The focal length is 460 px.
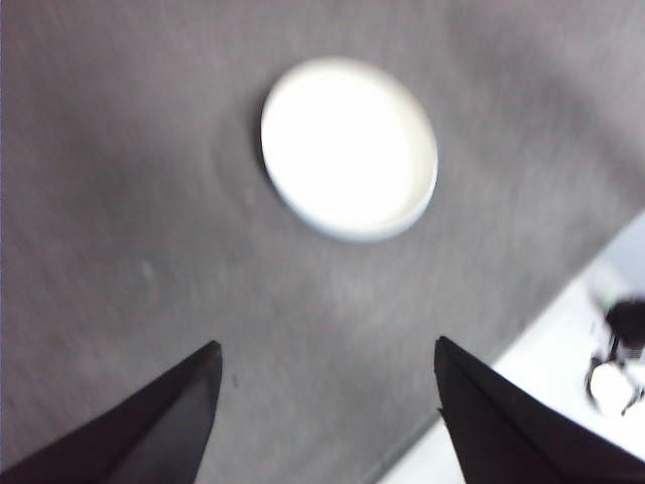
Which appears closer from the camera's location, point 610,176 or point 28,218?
point 28,218

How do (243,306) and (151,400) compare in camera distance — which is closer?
(151,400)

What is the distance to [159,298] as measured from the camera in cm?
42.9

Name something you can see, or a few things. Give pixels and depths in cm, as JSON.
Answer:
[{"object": "white plate", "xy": [351, 148], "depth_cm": 52.0}]

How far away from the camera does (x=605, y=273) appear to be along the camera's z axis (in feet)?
1.858

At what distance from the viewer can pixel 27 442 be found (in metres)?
0.377

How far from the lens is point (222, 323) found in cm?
43.8

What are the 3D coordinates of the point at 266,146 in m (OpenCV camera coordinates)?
(-0.065, -0.098, 0.466)

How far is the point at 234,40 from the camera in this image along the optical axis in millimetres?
530

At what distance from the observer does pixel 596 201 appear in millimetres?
597

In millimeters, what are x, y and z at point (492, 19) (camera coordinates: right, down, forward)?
(225, -309, 638)

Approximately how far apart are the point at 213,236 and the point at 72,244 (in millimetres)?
125

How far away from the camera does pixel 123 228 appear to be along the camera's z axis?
1.437ft

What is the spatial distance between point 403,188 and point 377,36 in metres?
0.207

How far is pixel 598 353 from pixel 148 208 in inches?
20.48

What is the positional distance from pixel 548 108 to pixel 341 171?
31.9cm

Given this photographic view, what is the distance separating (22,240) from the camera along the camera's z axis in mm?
414

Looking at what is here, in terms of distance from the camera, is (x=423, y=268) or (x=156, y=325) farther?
(x=423, y=268)
